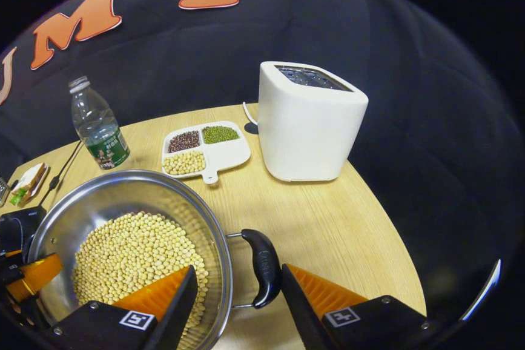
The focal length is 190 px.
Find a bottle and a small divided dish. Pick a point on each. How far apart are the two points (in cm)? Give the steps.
Bottle: pixel (95, 125), depth ≈ 19.4 cm
Small divided dish: pixel (227, 153), depth ≈ 31.4 cm
Difference across the image ≈ 17.3 cm
Depth difference = 31.4 - 19.4 = 12.0 cm
Total distance = √(difference across the image² + depth difference²) = √(17.3² + 12.0²) = 21.1 cm
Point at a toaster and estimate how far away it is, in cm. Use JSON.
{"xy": [313, 105], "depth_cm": 18.0}
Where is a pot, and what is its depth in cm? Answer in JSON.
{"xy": [128, 191], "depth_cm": 21.3}
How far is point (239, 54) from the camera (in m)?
0.43
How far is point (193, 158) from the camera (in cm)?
30.5
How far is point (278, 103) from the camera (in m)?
0.20
